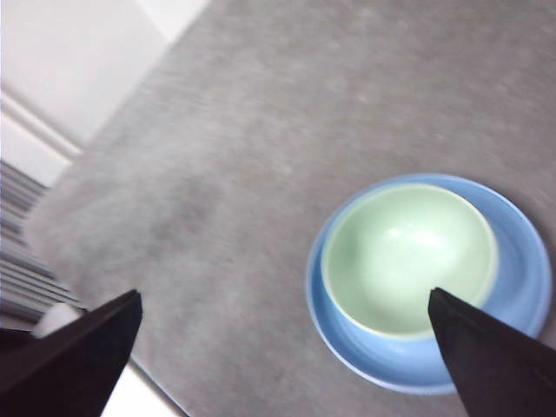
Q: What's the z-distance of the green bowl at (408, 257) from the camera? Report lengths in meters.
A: about 0.38 m
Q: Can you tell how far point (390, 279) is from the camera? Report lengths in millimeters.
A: about 373 mm
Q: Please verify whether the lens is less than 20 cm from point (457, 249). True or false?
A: false
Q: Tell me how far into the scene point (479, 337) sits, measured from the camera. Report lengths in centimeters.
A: about 9 cm
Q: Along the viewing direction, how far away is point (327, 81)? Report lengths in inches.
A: about 22 in
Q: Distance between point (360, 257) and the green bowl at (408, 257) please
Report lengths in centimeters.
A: about 4 cm
